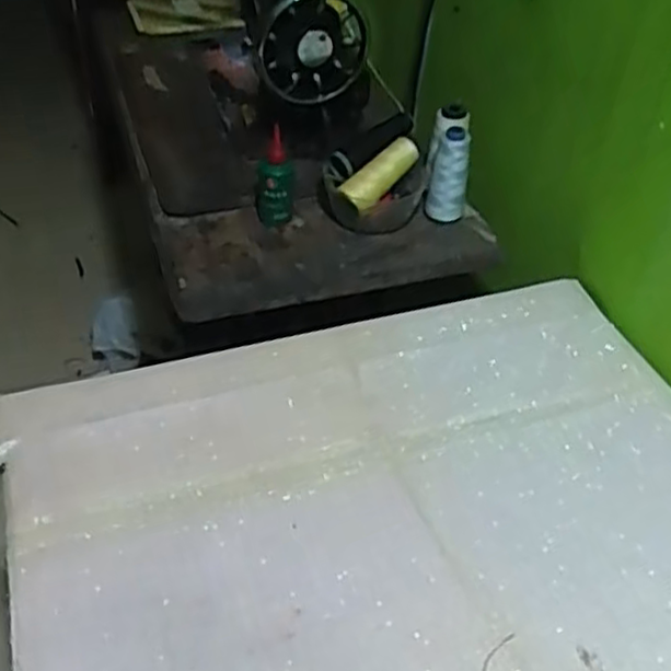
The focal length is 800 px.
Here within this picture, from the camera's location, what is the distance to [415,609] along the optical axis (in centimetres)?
58.8

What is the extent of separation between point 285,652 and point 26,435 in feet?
0.965

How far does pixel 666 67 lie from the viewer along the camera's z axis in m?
0.669

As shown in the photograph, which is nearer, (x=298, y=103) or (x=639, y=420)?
(x=639, y=420)

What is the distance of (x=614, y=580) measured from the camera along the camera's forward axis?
0.611 m

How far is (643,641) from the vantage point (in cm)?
57.6

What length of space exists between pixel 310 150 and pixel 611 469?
1.782ft

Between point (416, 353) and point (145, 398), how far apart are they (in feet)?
0.847

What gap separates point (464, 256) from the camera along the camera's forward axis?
2.958ft

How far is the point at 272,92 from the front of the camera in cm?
93.2

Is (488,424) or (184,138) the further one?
(184,138)

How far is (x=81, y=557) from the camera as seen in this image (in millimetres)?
604

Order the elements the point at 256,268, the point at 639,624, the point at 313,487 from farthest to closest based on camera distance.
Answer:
1. the point at 256,268
2. the point at 313,487
3. the point at 639,624

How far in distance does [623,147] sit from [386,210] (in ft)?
0.869

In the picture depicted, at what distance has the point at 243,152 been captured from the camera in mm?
979

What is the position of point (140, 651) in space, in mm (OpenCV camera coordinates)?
(-137, 221, 558)

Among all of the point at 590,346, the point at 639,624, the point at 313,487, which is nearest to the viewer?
the point at 639,624

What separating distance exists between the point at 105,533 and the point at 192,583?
82 mm

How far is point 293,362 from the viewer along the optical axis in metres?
0.748

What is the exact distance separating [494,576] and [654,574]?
0.120 metres

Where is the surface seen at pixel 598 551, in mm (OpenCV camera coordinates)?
(204, 167, 630)

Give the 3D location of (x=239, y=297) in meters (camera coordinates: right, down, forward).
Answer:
(-0.104, -0.041, 0.855)

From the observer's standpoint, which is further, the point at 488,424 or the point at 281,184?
the point at 281,184
